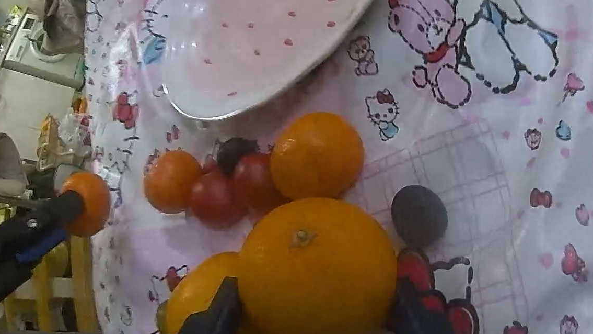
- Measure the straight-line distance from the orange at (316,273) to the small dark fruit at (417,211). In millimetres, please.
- 49 mm or so.
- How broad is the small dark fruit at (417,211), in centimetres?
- I'd estimate 2.2 cm.
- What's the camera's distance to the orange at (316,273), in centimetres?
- 10.0 cm, roughly.
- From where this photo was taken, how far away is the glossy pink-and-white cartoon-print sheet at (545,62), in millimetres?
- Its depth is about 107 mm.
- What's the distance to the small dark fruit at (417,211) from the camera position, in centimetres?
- Somewhere near 12.2 cm.
